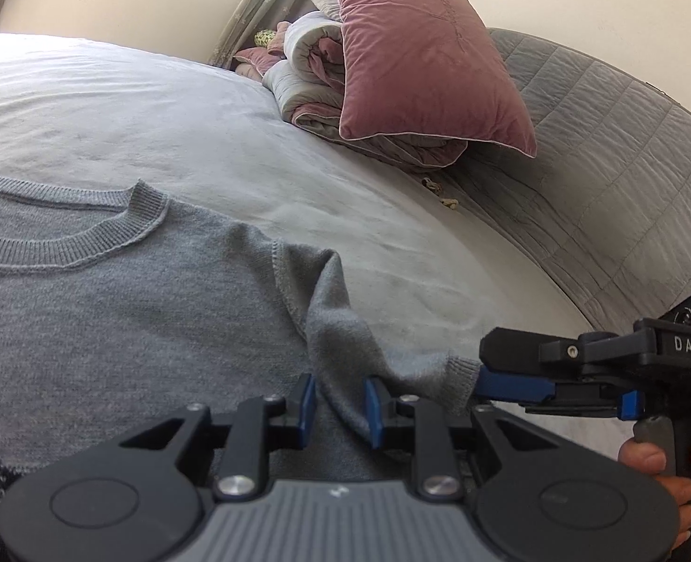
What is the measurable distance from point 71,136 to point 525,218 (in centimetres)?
84.8

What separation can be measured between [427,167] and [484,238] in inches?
12.32

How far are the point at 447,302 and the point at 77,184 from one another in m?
0.327

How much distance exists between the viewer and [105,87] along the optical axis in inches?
14.43

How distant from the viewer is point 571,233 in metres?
0.653

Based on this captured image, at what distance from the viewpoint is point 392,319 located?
0.249 metres

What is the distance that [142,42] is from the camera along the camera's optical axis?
142.5 cm

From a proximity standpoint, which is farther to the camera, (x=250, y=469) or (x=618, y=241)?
(x=618, y=241)

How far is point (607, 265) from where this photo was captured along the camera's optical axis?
22.76 inches

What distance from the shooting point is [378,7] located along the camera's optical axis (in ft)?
1.793

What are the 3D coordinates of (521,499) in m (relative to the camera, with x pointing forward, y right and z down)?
(0.050, 0.033, 0.040)

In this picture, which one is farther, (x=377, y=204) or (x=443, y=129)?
(x=443, y=129)

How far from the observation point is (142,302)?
0.140 metres

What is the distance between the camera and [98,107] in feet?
0.980

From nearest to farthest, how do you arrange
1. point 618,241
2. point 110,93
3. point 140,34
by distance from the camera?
point 110,93, point 618,241, point 140,34

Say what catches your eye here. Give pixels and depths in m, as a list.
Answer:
- bed (155, 111): 0.369 m
- grey knit sweater (122, 308): 0.131 m
- pink pillow (422, 60): 0.540 m

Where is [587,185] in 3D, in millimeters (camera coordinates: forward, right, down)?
(634, 549, -225)

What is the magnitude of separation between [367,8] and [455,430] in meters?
0.763
